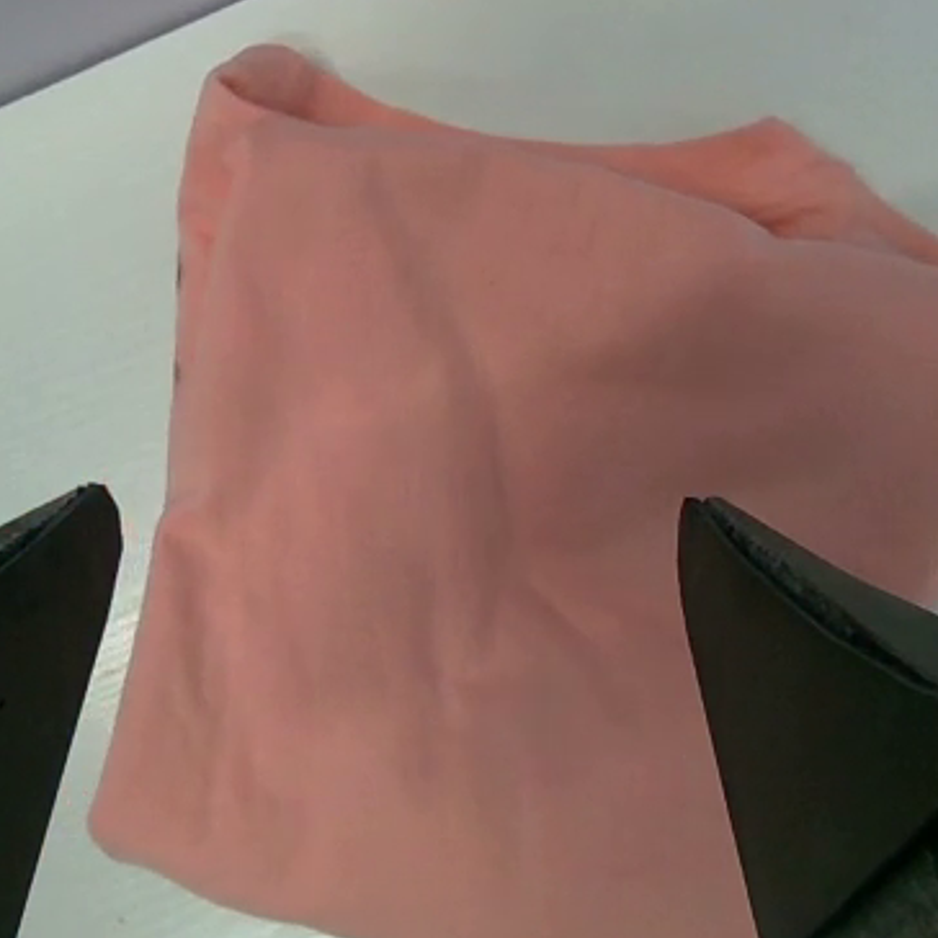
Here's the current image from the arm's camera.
How much more forward travel do the fingers need to be level with the pink cloth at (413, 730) in cm? Return JSON. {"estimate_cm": 1.6}
